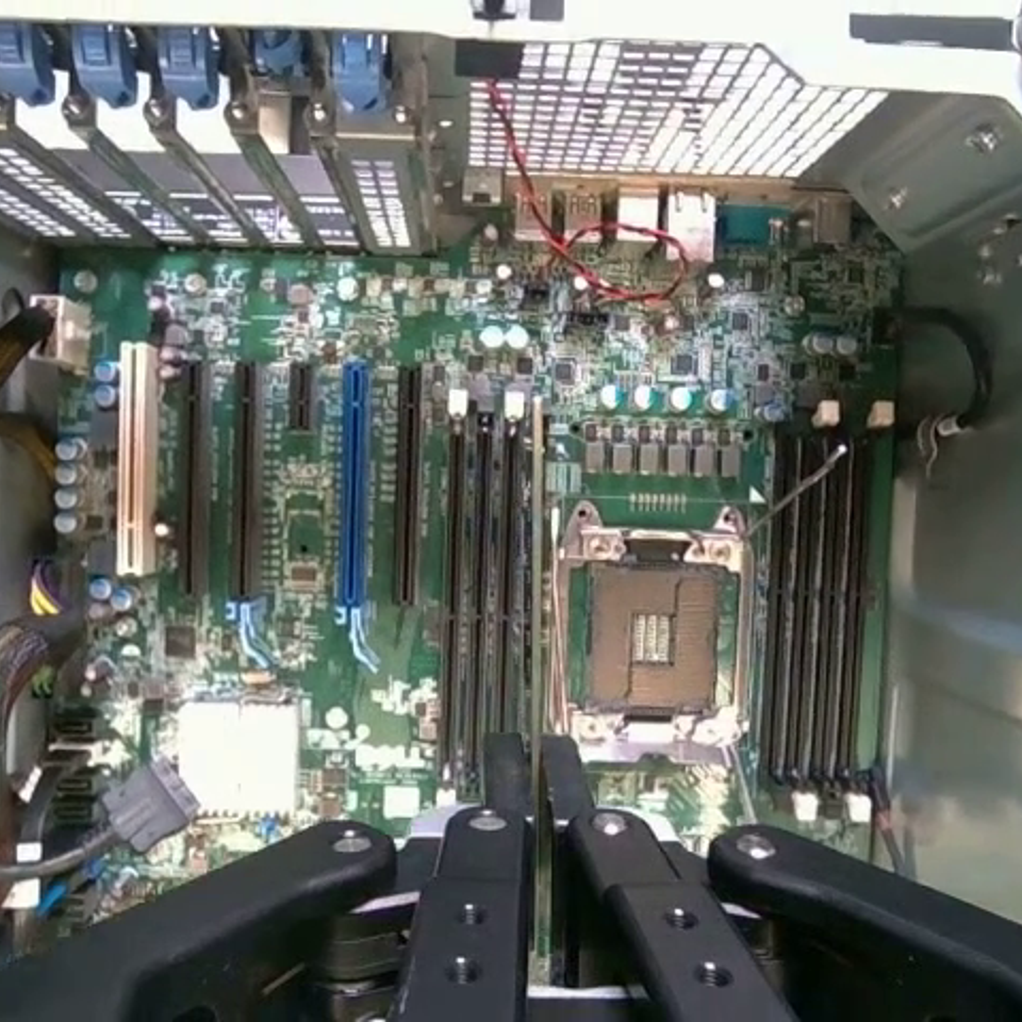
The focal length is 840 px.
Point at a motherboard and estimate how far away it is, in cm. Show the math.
Location: (392, 509)
Endpoints: (82, 582), (885, 528)
Size in the image = √((885 - 82)² + (582 - 528)²) = 805 px
Physical size ≈ 30.9 cm
Distance from the camera = focal length × physical size / size in the image = 840 × 30.9 / 805 = 32.2 cm
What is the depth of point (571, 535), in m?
0.320
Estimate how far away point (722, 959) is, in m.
0.077
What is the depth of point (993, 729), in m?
0.261
